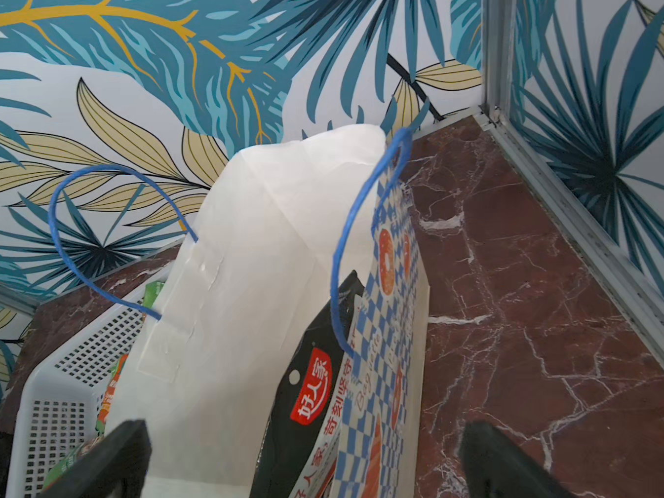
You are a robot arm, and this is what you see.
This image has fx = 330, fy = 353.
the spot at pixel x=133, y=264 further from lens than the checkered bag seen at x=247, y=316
Yes.
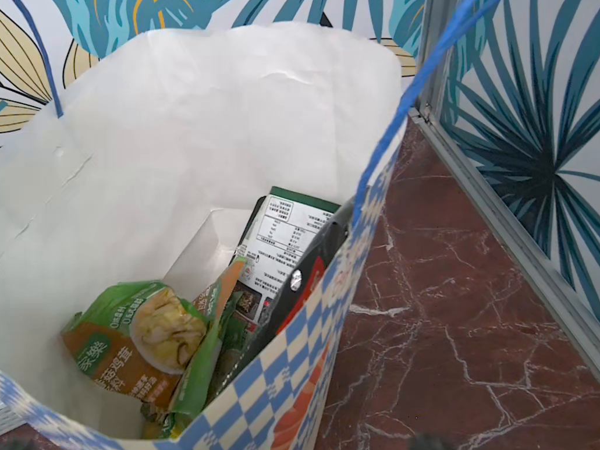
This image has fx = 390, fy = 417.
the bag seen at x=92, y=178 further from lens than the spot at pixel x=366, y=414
No.
